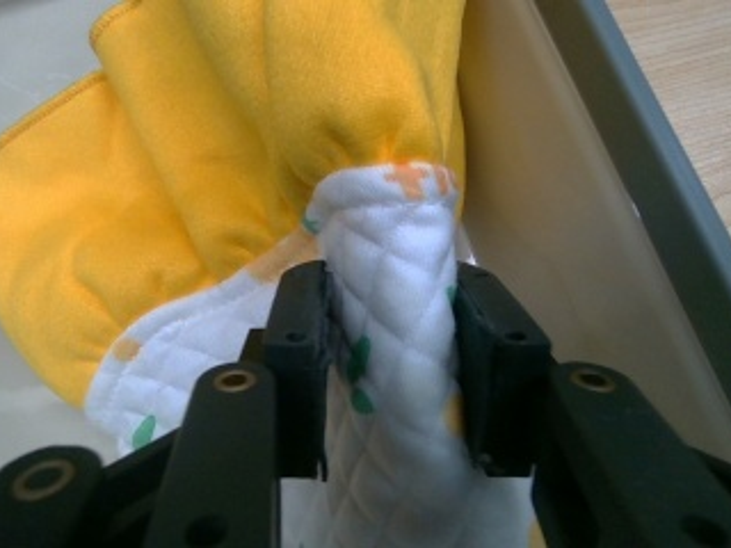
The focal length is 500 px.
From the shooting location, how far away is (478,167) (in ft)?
0.466

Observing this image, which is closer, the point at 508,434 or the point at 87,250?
the point at 508,434

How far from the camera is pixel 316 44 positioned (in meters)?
0.082

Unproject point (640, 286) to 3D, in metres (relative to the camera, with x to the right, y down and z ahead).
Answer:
(0.053, 0.002, 0.099)

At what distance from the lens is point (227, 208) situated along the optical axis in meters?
0.119

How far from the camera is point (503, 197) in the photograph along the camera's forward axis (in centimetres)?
13.5

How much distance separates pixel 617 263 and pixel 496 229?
0.144ft

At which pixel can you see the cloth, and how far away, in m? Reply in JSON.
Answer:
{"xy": [225, 149], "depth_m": 0.119}

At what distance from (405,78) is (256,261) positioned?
47 mm

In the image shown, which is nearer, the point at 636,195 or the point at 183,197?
the point at 636,195

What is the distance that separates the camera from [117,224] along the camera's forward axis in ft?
0.426

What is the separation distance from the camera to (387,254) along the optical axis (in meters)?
0.077

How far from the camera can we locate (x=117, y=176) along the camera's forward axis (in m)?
0.134

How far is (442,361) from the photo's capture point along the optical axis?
0.079 meters

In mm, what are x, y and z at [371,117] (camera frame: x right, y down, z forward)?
(1, -26, 83)

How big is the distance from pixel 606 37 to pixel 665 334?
5.6 centimetres

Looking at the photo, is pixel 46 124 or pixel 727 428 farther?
pixel 46 124
